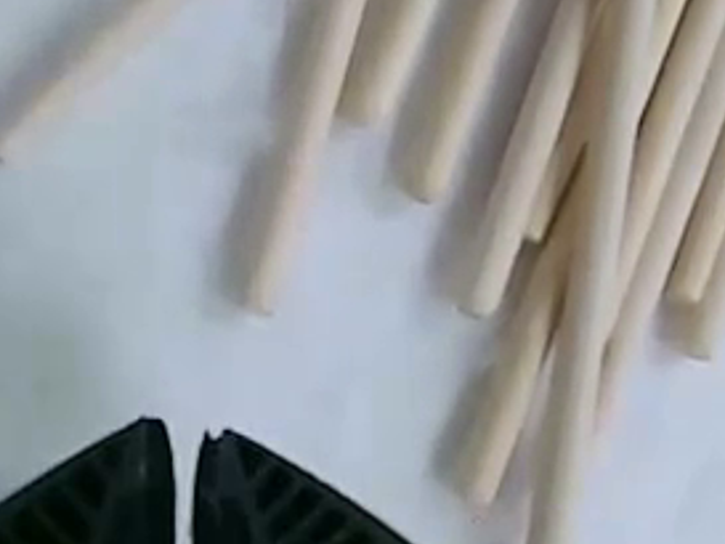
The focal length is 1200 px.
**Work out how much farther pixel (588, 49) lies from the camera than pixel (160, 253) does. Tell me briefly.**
My estimate is 2.4 centimetres.

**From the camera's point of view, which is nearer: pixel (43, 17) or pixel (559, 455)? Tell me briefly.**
Pixel (43, 17) is nearer.

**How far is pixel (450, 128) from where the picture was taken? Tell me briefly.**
That's 16.6 centimetres.

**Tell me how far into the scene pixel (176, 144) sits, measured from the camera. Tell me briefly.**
The depth is 15.4 centimetres.

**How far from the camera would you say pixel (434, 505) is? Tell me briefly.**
Around 16.8 centimetres.

